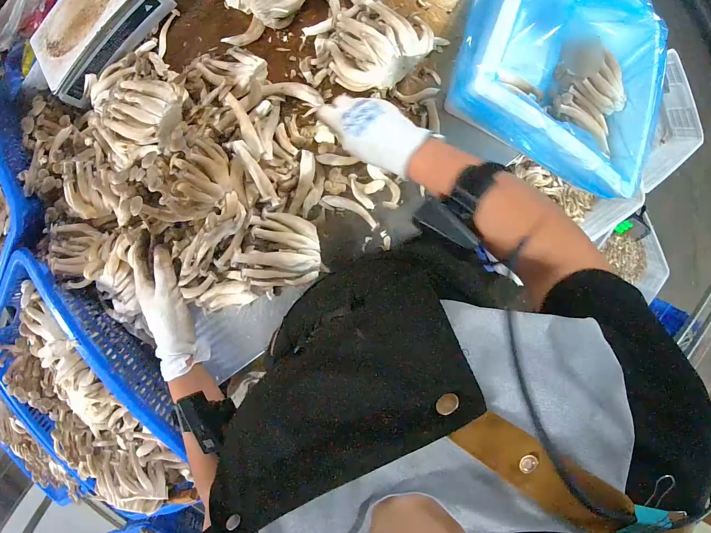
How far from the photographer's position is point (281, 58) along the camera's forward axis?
45.0 cm

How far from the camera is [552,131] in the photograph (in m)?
0.339

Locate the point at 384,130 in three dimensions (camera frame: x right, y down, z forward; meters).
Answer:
(0.032, -0.151, 0.349)

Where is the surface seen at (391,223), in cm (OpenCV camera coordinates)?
(5.7, -6.9, 52.9)

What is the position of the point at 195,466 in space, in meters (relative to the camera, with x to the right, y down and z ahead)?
(-0.204, 0.256, 0.337)

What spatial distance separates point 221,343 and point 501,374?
1.708 ft

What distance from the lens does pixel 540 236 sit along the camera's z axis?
0.272m

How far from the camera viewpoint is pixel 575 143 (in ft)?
1.137

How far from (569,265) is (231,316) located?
52.3 centimetres

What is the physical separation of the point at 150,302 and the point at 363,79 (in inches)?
15.29

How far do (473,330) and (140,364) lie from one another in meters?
0.612

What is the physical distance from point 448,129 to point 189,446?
0.647 meters

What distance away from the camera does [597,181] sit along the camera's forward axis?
0.387 m

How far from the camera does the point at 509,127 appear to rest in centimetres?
36.5

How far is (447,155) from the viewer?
33.8 centimetres

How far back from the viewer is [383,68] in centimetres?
38.2

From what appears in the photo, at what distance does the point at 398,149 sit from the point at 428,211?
7.6 centimetres

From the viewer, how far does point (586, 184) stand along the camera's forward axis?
414 millimetres
